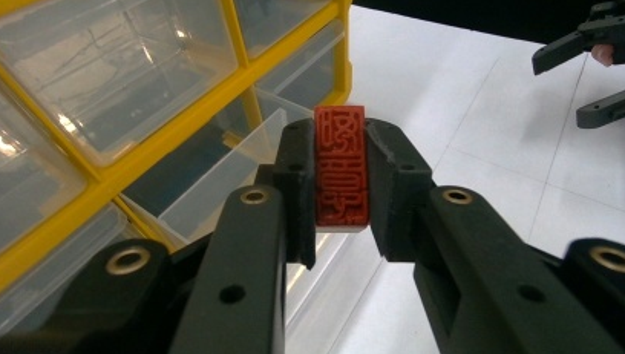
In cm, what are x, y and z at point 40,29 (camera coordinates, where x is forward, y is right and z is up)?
(13.7, -11.2, 6.1)

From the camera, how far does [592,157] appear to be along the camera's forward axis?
0.314 meters

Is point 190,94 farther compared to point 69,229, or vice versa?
point 190,94

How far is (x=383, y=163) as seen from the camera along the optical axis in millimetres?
91

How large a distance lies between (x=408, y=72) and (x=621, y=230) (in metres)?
0.268

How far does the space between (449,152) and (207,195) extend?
0.240 m

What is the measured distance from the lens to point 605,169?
0.997ft

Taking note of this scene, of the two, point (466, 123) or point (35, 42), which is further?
point (466, 123)

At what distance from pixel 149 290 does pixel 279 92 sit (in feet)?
0.778

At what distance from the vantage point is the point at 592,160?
0.312m

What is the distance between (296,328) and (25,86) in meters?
0.206

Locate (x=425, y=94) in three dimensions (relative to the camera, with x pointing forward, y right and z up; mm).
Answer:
(392, 134, 98)

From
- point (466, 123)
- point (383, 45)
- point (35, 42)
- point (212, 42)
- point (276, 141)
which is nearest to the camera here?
point (35, 42)

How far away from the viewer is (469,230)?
6.7 cm

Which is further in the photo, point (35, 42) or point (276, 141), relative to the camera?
point (276, 141)

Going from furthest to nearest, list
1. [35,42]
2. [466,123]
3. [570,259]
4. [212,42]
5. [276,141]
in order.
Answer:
[466,123]
[276,141]
[212,42]
[35,42]
[570,259]

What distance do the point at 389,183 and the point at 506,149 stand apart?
30.0 centimetres

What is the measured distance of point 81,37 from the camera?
0.153 metres

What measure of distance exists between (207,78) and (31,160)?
0.105 metres

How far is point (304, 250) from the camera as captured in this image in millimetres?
89

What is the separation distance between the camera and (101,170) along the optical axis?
17.9 centimetres

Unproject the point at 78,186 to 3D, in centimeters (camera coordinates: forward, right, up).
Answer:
(17.0, -12.0, -0.5)

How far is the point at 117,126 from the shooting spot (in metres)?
0.180
